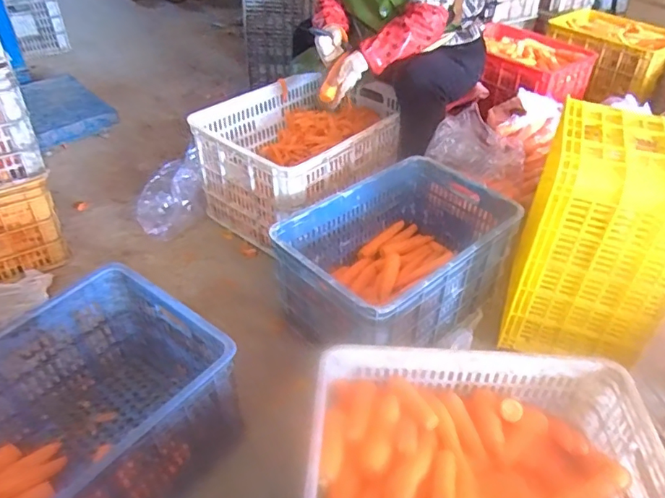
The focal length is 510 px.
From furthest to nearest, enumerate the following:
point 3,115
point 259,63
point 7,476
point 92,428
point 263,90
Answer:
point 259,63
point 263,90
point 3,115
point 92,428
point 7,476

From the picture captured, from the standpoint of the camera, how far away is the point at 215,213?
5.396ft

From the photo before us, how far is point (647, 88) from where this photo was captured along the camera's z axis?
2.344m

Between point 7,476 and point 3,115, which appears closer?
point 7,476

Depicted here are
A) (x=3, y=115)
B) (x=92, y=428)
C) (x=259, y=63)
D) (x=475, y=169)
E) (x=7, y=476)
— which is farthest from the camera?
(x=259, y=63)

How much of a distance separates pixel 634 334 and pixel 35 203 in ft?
4.890

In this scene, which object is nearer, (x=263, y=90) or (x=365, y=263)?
(x=365, y=263)

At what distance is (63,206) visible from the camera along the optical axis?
1.743m

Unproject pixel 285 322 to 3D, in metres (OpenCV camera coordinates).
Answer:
(-0.114, 0.183, 1.279)

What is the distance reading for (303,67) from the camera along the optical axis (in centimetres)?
176.7

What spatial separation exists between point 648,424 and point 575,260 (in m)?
0.354

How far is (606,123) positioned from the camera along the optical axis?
1066 millimetres

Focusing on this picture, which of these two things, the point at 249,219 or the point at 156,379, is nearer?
the point at 156,379

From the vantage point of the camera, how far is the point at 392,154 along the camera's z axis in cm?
168.3

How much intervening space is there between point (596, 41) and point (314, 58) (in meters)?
1.565

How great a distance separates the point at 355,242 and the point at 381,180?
0.188 m

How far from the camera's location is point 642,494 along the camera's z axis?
80.2 cm

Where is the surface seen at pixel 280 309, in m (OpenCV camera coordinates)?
(-0.129, 0.153, 1.309)

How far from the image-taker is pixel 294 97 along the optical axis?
1.803m

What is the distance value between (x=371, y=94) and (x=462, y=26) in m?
0.375

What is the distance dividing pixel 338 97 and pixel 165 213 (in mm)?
625

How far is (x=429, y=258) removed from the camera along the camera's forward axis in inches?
55.36

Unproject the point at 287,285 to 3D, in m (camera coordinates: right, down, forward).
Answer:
(-0.108, 0.088, 1.249)
